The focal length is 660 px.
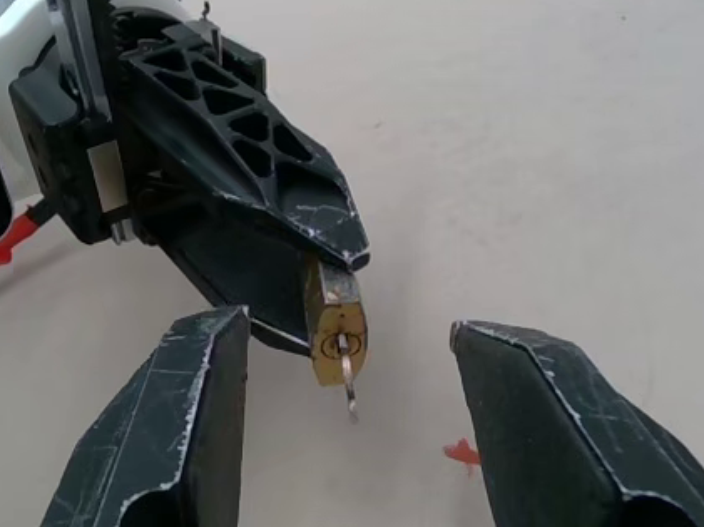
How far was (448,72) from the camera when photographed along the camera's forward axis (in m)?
0.347

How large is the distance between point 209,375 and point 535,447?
38 millimetres

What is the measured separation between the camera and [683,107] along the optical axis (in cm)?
28.4

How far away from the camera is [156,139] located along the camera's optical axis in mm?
142

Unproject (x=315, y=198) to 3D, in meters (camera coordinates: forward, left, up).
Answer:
(0.128, 0.007, 0.012)

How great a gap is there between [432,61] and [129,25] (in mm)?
220

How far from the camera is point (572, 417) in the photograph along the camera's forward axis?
7.0cm

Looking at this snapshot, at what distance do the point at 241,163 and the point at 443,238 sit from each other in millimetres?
146

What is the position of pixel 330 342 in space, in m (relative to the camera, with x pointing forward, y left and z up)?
(0.125, 0.004, -0.015)

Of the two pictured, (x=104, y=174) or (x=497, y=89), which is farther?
(x=497, y=89)

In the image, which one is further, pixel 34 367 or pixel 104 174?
pixel 34 367

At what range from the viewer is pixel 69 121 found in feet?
0.471

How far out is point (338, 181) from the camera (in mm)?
130

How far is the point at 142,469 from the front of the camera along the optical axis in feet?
0.197

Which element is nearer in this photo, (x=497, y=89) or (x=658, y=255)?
(x=658, y=255)

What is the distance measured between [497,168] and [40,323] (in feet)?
0.691

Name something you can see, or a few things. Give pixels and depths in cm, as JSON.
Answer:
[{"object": "key", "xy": [346, 375], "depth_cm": 12.4}]

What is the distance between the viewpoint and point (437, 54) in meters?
0.364
